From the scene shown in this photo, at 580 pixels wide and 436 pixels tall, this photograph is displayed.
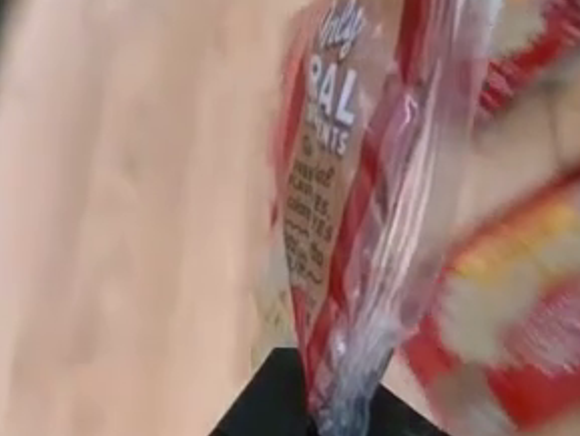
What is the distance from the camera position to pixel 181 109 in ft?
1.661

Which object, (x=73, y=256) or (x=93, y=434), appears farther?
(x=73, y=256)

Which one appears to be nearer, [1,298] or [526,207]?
[526,207]

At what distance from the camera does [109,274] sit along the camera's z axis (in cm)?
46.8

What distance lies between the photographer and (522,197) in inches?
14.36

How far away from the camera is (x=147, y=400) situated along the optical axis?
409 mm

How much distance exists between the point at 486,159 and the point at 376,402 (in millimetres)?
326

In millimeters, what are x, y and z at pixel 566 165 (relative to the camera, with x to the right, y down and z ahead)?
(150, -28, 363)

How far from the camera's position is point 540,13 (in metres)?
0.396

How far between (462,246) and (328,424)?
11.25 inches

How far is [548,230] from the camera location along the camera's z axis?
13.39 inches

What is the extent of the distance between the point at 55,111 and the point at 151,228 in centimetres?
18.0

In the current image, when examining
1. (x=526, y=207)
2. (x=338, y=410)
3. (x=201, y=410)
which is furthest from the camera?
(x=201, y=410)

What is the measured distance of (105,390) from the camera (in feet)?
1.395

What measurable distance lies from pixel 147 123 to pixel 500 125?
10.52 inches

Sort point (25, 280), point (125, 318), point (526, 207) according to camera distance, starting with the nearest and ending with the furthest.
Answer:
1. point (526, 207)
2. point (125, 318)
3. point (25, 280)

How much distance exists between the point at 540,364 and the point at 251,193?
215mm

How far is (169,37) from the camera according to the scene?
1.795 feet

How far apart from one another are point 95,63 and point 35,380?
11.07 inches

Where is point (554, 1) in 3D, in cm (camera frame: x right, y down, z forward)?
(15.4, -12.6, 39.7)

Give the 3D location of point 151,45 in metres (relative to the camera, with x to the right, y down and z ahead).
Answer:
(-0.118, -0.145, 0.554)

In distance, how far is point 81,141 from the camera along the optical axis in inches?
21.30
